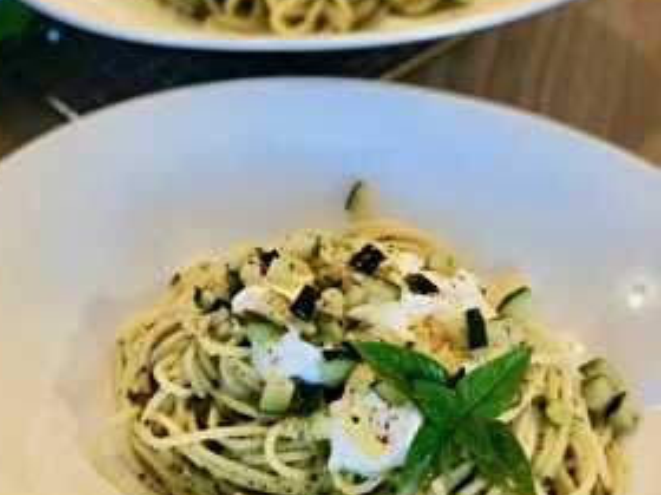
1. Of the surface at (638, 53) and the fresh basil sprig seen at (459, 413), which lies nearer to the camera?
The fresh basil sprig seen at (459, 413).
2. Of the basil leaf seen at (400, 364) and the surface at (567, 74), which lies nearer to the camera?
The basil leaf seen at (400, 364).
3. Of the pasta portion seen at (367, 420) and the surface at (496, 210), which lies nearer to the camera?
The pasta portion seen at (367, 420).
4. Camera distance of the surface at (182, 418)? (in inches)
~25.9 in.
